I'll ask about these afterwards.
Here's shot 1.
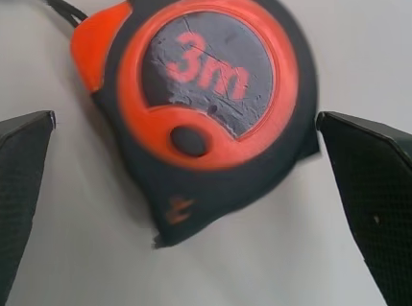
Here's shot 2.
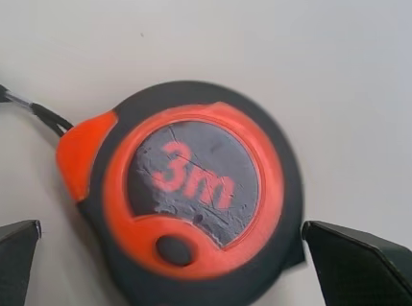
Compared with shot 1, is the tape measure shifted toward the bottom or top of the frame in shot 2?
Bottom.
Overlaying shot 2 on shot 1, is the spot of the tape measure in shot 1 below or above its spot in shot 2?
Above.
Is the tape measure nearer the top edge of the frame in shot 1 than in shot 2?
Yes.
